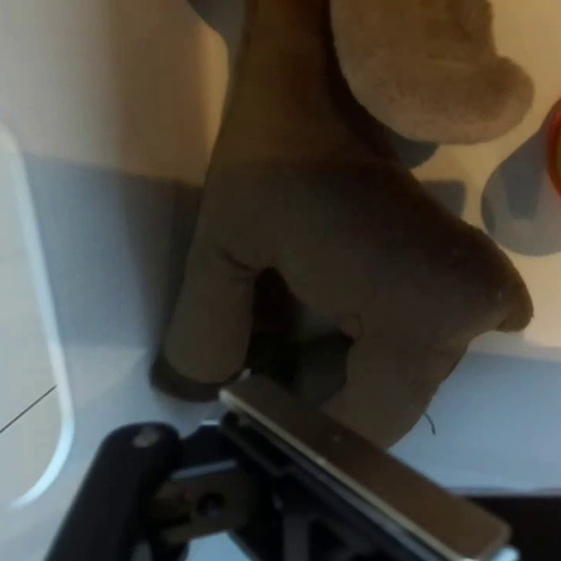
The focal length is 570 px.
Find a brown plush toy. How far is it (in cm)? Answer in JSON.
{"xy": [319, 213], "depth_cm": 16.5}
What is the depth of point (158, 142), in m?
0.185
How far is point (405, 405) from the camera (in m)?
0.193
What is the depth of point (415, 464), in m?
0.253
